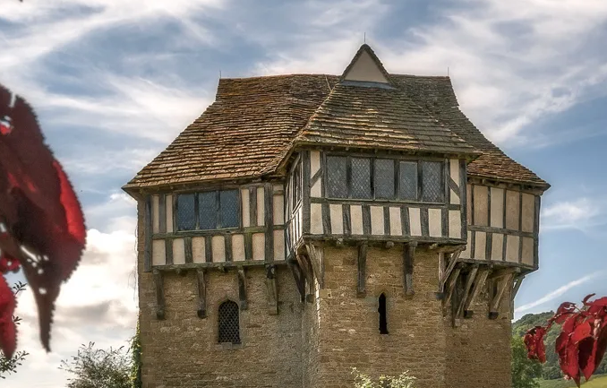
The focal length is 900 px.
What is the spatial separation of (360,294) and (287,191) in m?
3.20

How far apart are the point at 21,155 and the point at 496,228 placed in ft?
71.2

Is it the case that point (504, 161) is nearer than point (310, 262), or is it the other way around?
point (310, 262)

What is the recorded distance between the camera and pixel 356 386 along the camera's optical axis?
1847cm

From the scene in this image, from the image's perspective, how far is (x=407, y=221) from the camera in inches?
749

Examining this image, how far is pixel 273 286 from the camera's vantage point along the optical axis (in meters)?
21.3

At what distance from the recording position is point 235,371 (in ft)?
71.0

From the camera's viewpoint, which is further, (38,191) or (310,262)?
(310,262)

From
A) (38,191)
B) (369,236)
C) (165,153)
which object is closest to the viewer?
(38,191)

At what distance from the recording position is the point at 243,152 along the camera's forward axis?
22.0 meters

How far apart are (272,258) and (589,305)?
1801 centimetres

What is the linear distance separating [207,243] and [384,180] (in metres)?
4.90

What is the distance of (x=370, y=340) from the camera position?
19.2 meters

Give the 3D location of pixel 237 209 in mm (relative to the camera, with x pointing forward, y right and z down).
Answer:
(21391, -1552, 370)

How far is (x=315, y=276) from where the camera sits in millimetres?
18920

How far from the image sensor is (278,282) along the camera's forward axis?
21.4m

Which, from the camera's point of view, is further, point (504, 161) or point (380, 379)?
point (504, 161)

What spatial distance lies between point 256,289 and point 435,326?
15.1 feet

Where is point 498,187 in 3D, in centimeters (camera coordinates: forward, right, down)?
(2201, 476, -15)

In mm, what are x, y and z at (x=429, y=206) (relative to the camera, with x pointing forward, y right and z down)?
(19079, 2666, 271)

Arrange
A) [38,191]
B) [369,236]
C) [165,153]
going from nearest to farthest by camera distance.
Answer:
[38,191], [369,236], [165,153]

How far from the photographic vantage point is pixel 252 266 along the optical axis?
839 inches

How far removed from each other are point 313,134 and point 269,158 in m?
3.22
